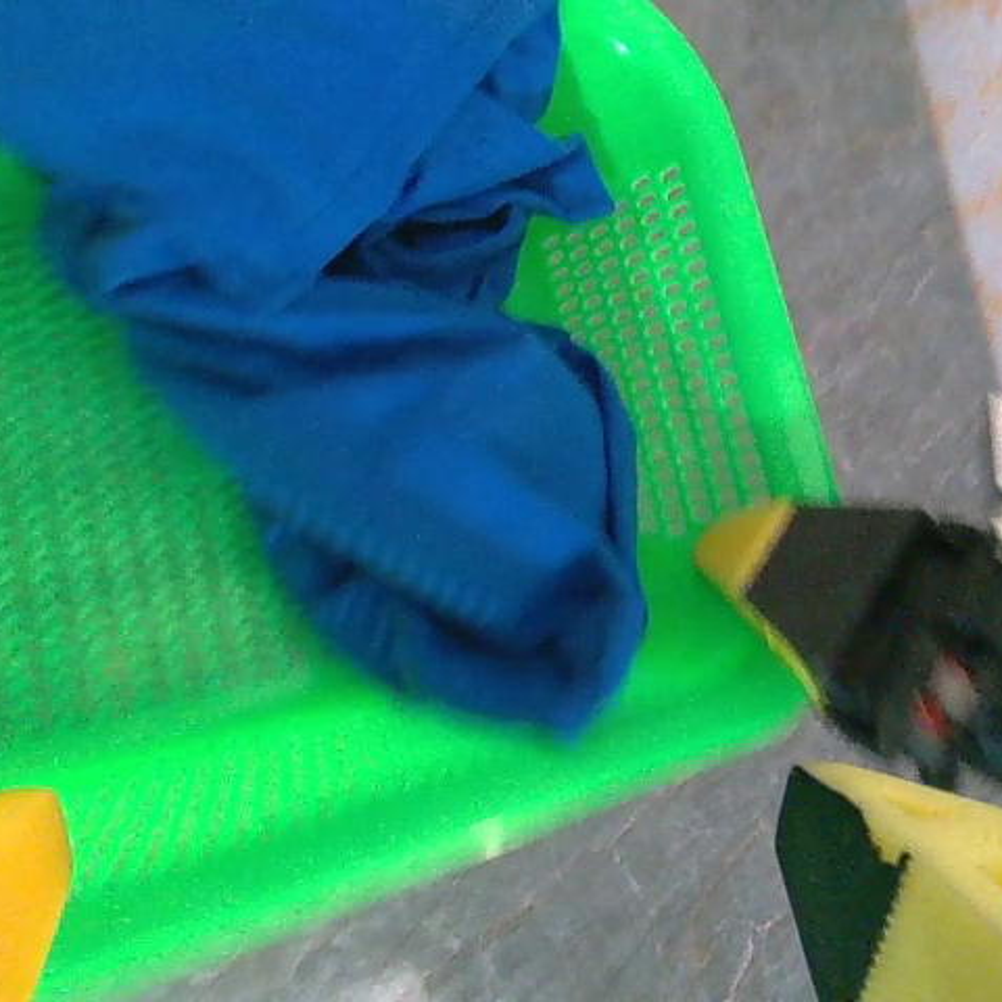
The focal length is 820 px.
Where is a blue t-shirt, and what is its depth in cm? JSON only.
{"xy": [399, 481], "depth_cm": 23.1}
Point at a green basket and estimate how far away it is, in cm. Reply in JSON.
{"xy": [671, 251], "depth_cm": 29.0}
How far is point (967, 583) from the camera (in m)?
0.213
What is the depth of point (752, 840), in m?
0.390
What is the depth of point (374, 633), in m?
0.260
